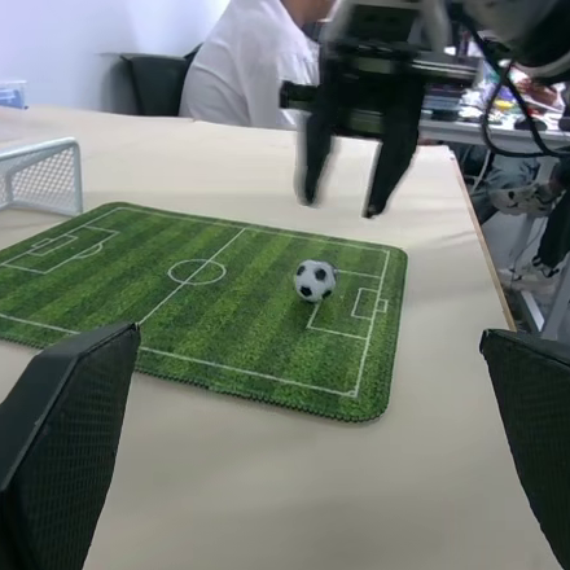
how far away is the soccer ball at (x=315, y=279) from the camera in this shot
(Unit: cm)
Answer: about 26.0 centimetres
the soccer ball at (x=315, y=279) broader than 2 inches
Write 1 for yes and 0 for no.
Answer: 0
